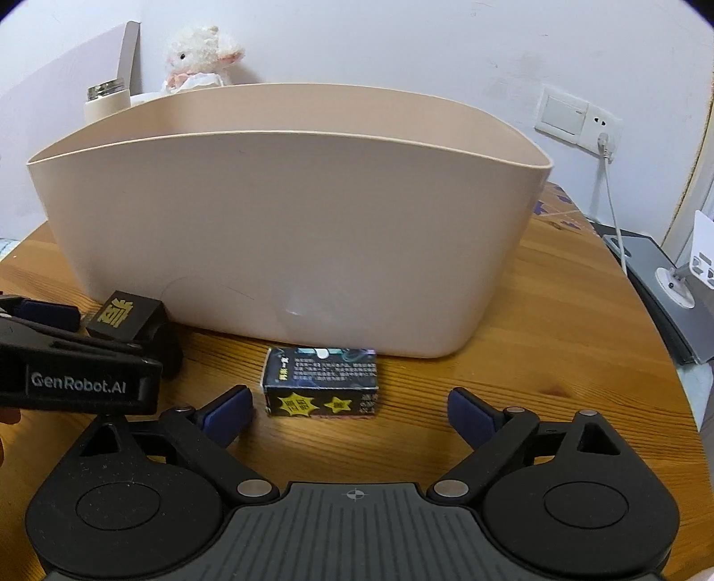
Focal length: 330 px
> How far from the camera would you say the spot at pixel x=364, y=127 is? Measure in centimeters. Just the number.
25.9
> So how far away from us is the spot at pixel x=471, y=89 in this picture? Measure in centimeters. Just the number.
42.9
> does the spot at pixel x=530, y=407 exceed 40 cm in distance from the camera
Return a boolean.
false
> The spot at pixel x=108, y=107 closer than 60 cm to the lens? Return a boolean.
true
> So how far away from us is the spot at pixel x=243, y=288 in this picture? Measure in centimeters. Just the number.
14.3
